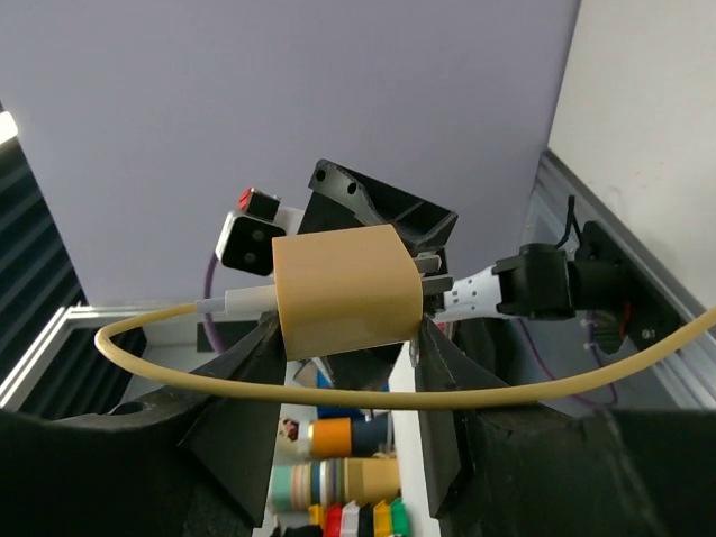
farther one between pixel (529, 396) and pixel (578, 147) = Pixel (578, 147).
more distant: pixel (338, 518) or pixel (410, 84) = Pixel (338, 518).
lens-to-pixel (588, 198) distance = 23.8 inches.
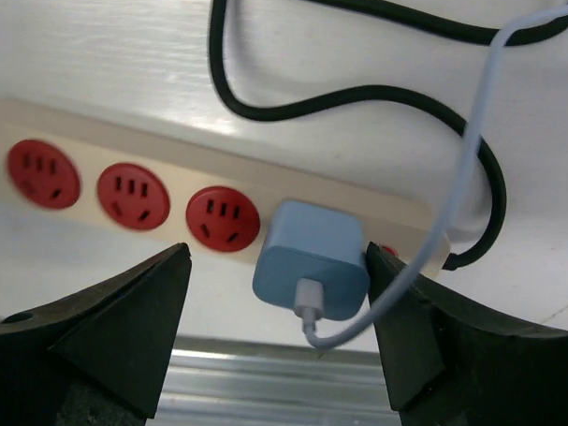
farther one between pixel (241, 191) and pixel (374, 265) = Pixel (241, 191).
more distant: pixel (26, 236) or pixel (501, 4) = Pixel (26, 236).
lens-to-pixel (332, 7) distance = 6.5 inches.
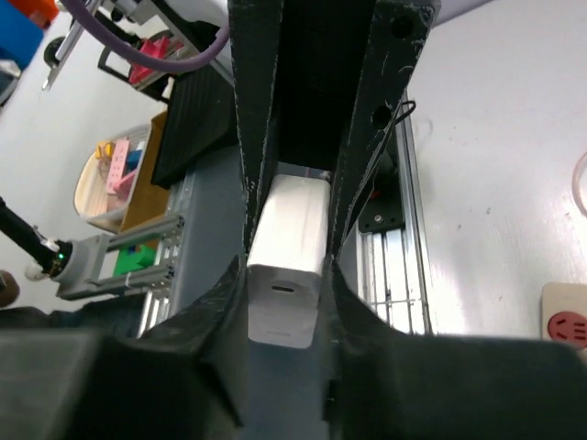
farther one between pixel (148, 217) and pixel (68, 279) = Pixel (148, 217).
more distant: pixel (395, 267) or pixel (139, 87) = Pixel (139, 87).
lens-to-pixel (109, 170) distance = 48.5 inches.
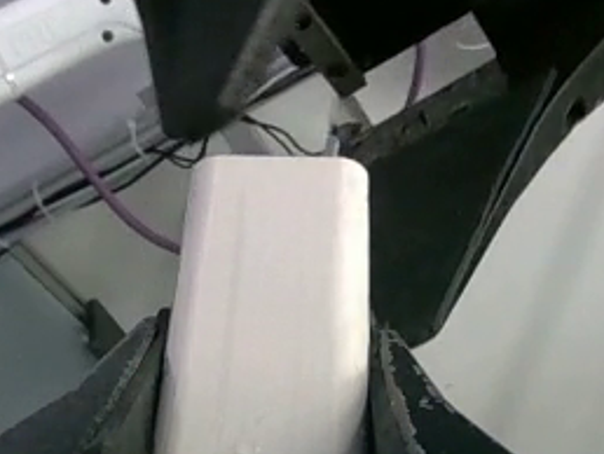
farther one between pixel (298, 146) and pixel (483, 345) = Pixel (483, 345).
more distant: pixel (373, 356) or pixel (445, 218) = Pixel (445, 218).
lens-to-pixel (148, 221) distance = 39.8 inches.
